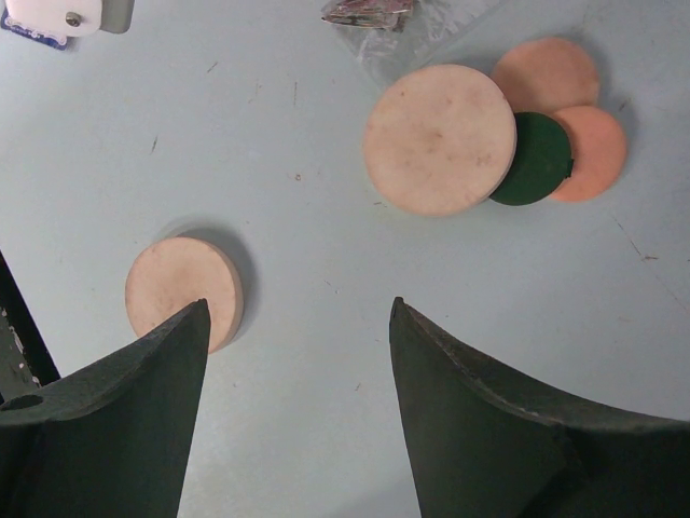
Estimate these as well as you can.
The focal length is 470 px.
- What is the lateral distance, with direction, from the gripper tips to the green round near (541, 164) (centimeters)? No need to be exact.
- Just about 13 cm right.
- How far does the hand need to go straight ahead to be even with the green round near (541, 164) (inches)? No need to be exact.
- 5 in from the fingertips.
